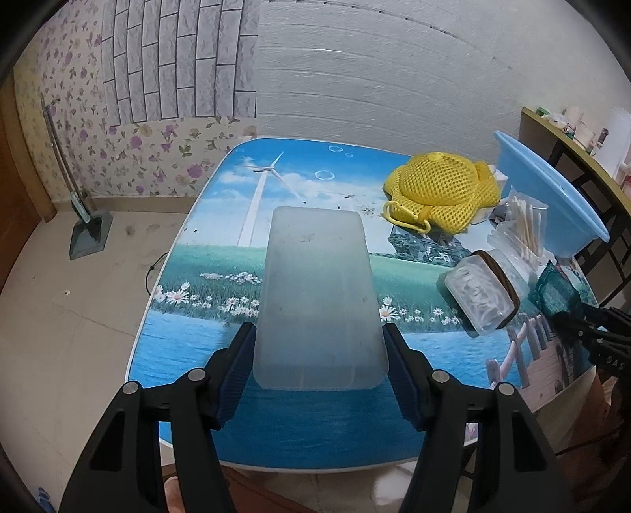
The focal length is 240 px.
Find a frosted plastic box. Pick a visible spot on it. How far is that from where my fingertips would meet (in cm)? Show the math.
Where the fingertips would meet: pixel (316, 326), depth ≈ 13.1 cm
Frosted plastic box: pixel (320, 292), depth ≈ 12.2 cm
Ahead = object depth - fingertip depth = 12.2 - 13.1 = -0.9 cm
Right of the fingertips ≈ 0.2 cm
Down from the fingertips ≈ -2.0 cm
Distance = sqrt(ahead^2 + right^2 + down^2) = sqrt((-0.9)^2 + 0.2^2 + (-2.0)^2) = 2.2 cm
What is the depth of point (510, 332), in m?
0.146
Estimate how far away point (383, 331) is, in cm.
11.2
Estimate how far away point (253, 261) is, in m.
0.166
